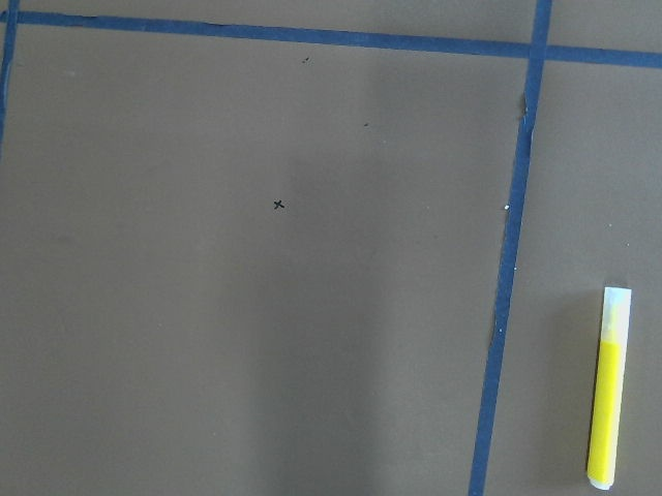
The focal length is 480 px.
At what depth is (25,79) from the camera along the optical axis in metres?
0.38

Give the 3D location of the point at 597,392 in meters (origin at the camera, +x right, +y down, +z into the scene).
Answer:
(0.179, 0.099, 0.323)

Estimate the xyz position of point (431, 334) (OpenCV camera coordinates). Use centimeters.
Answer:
(7.1, 6.2, 33.9)

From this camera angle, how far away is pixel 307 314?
351mm

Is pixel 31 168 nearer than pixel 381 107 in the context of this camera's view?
No

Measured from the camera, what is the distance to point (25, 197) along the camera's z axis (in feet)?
1.25

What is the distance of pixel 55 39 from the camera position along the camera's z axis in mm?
375

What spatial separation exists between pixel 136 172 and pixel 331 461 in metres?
0.26

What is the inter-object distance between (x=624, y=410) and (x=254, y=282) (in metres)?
0.27

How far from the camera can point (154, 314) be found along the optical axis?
36.7cm

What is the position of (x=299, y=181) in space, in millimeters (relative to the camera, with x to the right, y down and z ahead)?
(-24, -48, 350)

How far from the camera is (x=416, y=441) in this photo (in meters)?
0.34

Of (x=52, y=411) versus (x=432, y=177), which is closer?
(x=432, y=177)

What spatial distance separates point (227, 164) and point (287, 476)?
23.7cm

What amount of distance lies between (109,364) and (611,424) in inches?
14.41

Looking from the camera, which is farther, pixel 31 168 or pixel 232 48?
pixel 31 168

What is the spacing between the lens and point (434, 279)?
0.34 metres

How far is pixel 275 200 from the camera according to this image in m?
0.35

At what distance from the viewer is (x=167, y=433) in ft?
1.20

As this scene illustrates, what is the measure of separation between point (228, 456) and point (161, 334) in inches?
4.13

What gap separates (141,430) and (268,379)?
11.0cm
